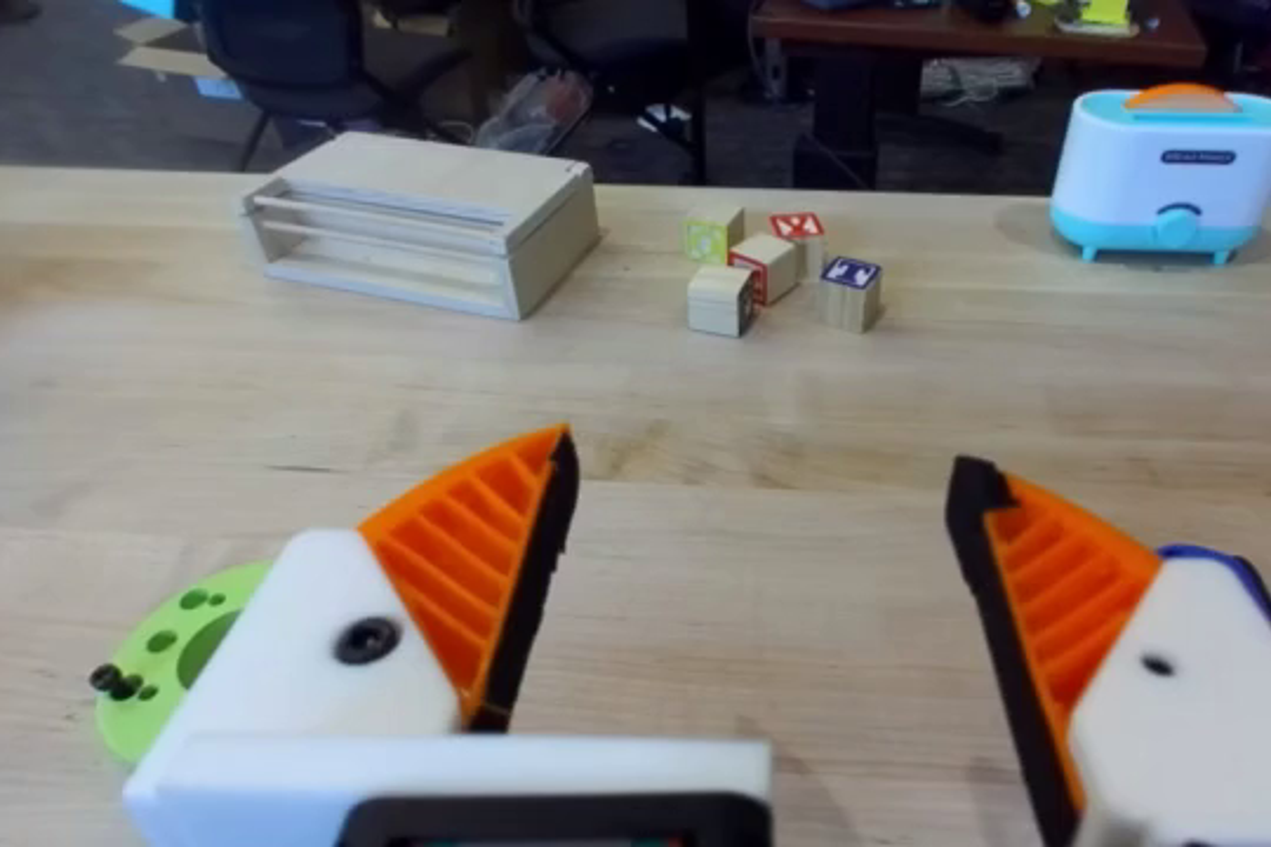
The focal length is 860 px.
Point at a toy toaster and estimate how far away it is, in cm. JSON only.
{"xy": [1180, 151], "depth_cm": 50.8}
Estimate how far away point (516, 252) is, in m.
0.49
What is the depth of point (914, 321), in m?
0.51
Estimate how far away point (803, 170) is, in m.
1.56
